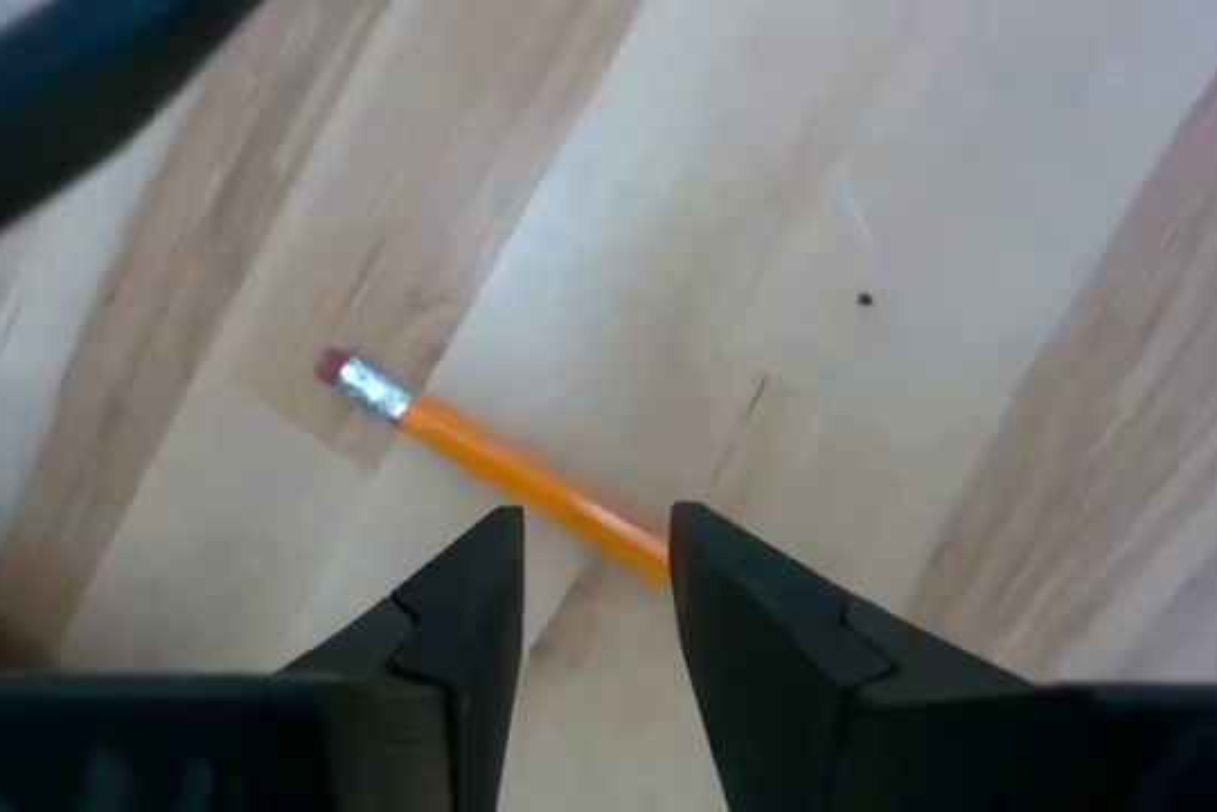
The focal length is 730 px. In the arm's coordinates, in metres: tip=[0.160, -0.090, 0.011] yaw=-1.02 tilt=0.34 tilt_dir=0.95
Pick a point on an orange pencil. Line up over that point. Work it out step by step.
Orange pencil: pixel (483, 459)
Spot straight below the gripper: (610, 509)
Error right in the picture: about -0.025 m
Error up in the picture: about 0.009 m
Picture right, in the arm's axes = (cos(yaw), sin(yaw)) = (cos(-1.02), sin(-1.02)) = (0.523, -0.852)
Picture up, in the arm's axes = (-sin(yaw), cos(yaw)) = (0.852, 0.523)
Move = error right * picture right + error up * picture up = -0.025 * (0.523, -0.852) + 0.009 * (0.852, 0.523) = (-0.005, 0.026) m
Goal = tip + move = (0.160, -0.090) + (-0.005, 0.026) = (0.155, -0.064) m
Distance to move = sqrt((-0.005)^2 + 0.026^2) = 0.026 m
Lined up before moving (within 0.02 m)? 0.026 >= 0.02, so no
